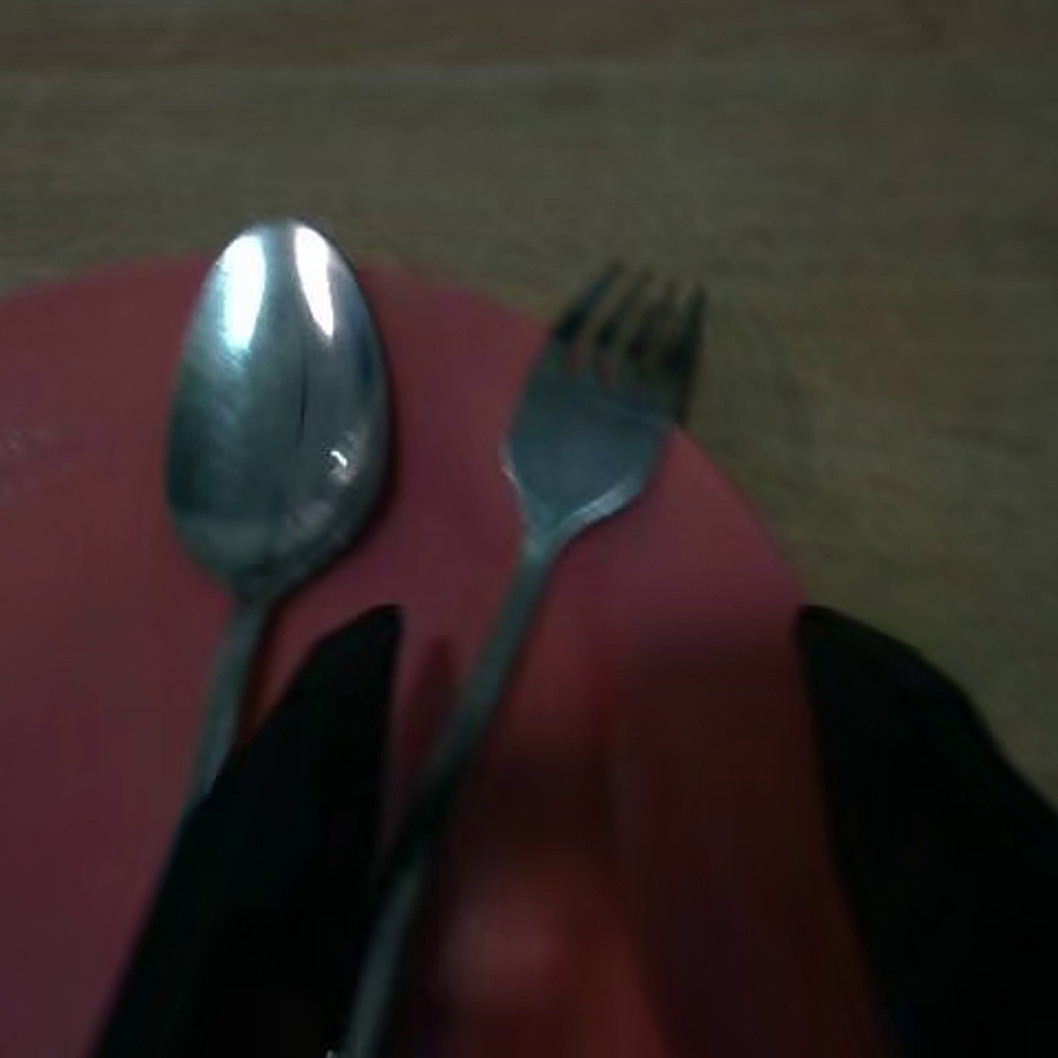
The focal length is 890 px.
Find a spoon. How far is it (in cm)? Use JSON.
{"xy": [281, 417], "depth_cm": 13.1}
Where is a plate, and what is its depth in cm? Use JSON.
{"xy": [589, 902], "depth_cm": 9.9}
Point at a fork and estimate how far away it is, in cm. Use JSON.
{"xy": [609, 384], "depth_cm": 12.9}
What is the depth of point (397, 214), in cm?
16.6
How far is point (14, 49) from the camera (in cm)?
21.1
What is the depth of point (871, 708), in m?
0.083
